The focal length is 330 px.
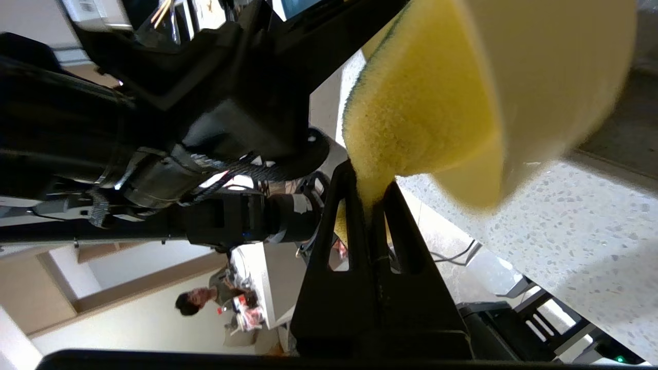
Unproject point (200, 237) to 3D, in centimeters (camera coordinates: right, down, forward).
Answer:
(-17.1, 7.2, 44.0)

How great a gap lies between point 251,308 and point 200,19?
1338 millimetres

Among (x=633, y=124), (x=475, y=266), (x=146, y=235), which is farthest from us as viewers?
(x=475, y=266)

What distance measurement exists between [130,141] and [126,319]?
393.8 centimetres

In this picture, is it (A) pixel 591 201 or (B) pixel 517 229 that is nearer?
(A) pixel 591 201

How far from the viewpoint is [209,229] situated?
0.445 m

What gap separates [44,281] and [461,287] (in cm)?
341.6

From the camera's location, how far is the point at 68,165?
0.578ft

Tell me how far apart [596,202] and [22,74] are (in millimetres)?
313

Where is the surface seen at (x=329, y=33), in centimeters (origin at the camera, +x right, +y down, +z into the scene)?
(0.0, -6.9, 15.2)

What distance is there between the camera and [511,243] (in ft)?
0.837

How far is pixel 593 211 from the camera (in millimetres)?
195

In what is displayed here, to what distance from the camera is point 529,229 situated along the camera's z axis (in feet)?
0.778

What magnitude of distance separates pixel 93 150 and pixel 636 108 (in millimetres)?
377

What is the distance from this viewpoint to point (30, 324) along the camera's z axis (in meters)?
2.932

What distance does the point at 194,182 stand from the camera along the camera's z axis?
0.692ft

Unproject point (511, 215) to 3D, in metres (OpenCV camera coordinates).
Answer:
(0.136, 0.024, 0.248)

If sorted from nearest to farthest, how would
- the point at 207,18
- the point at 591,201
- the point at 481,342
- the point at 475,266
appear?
the point at 591,201 → the point at 481,342 → the point at 207,18 → the point at 475,266

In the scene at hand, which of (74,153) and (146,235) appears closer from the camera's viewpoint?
(74,153)

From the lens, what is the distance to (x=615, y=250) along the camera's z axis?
19.1 cm

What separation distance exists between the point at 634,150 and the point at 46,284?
3.873 metres

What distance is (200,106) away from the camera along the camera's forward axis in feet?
0.541

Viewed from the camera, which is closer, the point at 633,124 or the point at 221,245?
the point at 633,124
